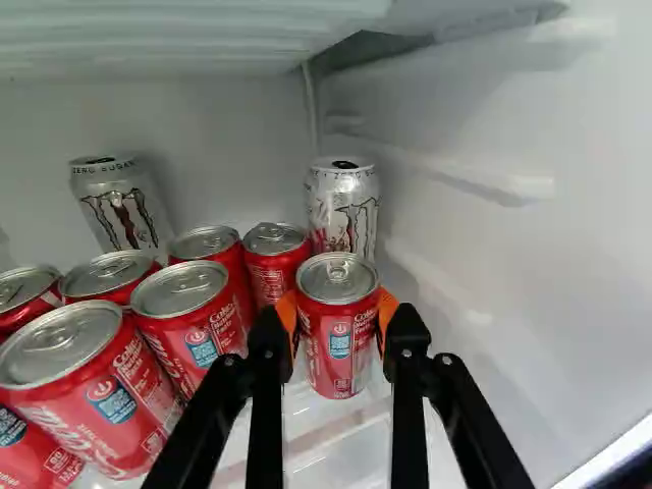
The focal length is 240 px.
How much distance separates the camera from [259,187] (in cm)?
33.6

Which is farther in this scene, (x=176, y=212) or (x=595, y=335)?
(x=176, y=212)

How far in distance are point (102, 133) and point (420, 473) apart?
368 millimetres

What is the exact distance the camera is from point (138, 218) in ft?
0.764

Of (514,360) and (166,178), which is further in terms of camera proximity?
(166,178)

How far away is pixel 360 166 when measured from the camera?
18.7 centimetres

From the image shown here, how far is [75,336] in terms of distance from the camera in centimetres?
11.6

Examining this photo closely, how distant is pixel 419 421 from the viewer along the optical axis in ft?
0.310

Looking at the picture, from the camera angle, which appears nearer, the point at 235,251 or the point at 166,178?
the point at 235,251

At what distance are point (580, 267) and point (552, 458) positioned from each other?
117mm

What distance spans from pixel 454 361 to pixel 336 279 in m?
0.075

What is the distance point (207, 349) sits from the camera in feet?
0.491

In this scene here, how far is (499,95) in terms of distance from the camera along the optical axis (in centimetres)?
11.8

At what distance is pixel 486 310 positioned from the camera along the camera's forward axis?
0.497ft

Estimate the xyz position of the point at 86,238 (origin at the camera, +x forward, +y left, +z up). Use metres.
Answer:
(0.271, 0.284, 0.017)

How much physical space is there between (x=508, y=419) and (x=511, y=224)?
0.126 m

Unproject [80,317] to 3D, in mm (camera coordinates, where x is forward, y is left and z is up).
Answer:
(125, 135, -33)
